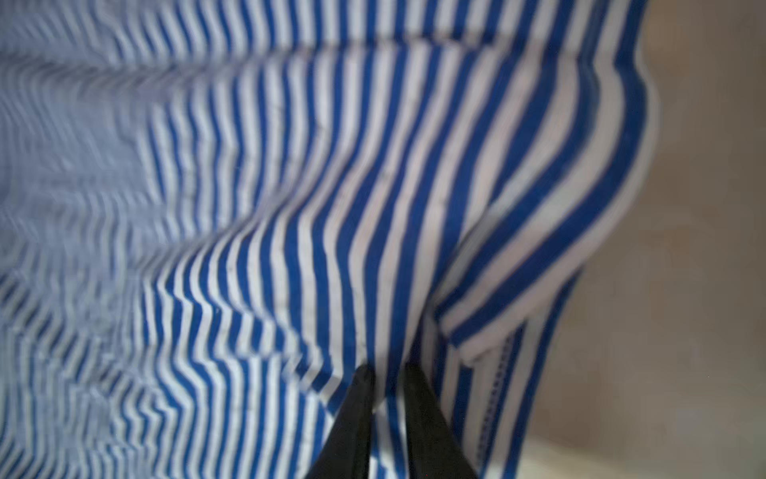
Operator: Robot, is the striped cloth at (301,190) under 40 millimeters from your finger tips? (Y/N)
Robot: N
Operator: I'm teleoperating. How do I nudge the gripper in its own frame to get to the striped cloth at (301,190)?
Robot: 30 millimeters to the left, 57 millimeters up, 32 millimeters forward
